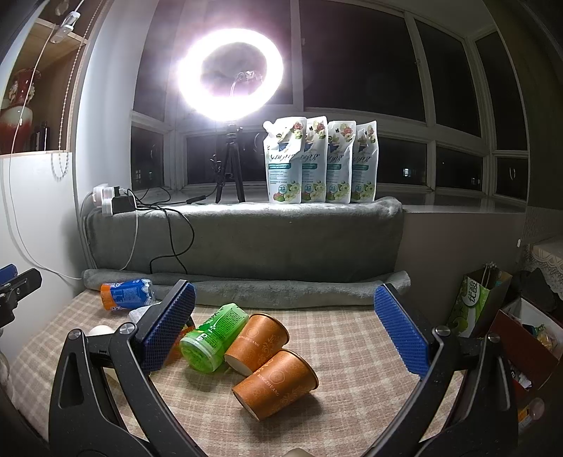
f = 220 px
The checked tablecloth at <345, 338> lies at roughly 32.6 cm from the camera.
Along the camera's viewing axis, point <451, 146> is 110.8 cm out.
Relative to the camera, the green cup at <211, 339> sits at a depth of 25.6 cm.
